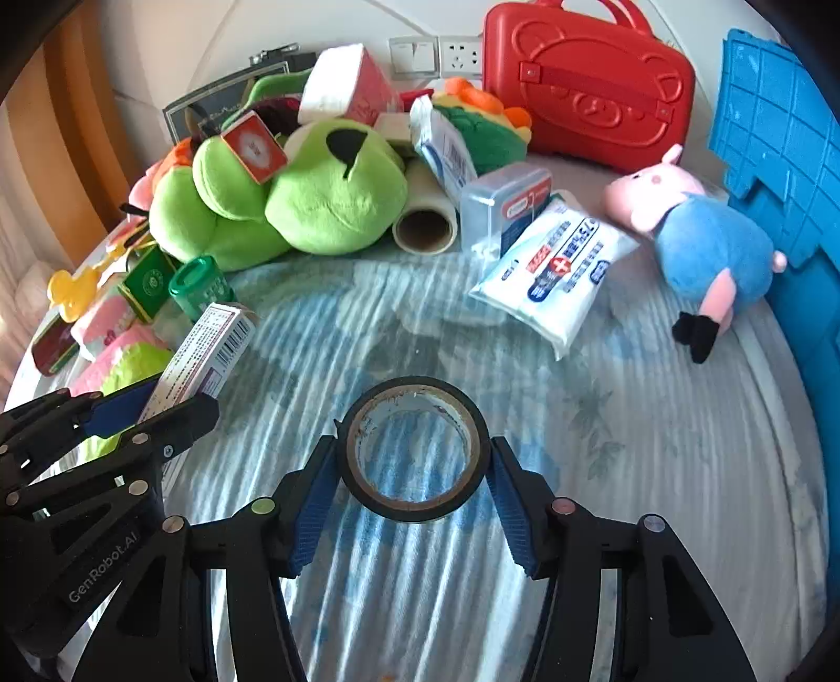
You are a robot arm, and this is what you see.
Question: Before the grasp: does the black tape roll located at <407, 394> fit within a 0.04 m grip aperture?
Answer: nope

